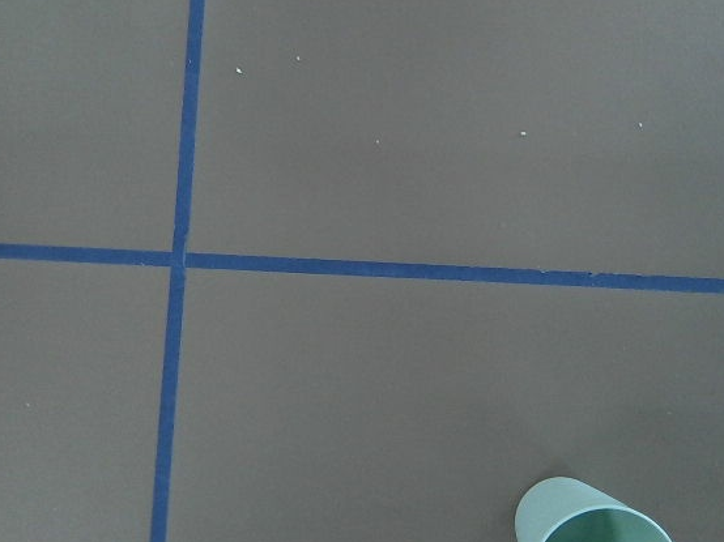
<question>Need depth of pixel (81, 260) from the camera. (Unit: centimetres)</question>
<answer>40</answer>
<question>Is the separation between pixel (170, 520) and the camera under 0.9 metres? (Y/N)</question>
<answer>Y.</answer>
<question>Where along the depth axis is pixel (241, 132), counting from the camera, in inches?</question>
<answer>16</answer>
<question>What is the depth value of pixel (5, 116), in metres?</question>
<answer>0.40</answer>
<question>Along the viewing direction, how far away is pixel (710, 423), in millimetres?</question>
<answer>376</answer>
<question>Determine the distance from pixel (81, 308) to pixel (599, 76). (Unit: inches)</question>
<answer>14</answer>
